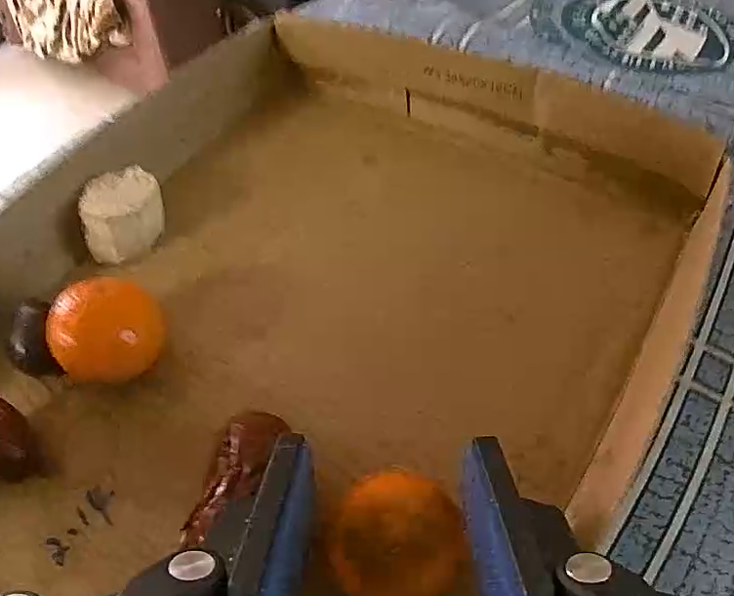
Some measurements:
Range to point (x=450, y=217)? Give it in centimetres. 20.5 centimetres
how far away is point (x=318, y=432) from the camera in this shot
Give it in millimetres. 159 millimetres
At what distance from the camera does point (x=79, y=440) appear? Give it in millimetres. 162 millimetres
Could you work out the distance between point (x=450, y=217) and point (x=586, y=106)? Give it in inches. 2.5 inches
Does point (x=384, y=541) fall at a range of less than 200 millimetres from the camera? yes
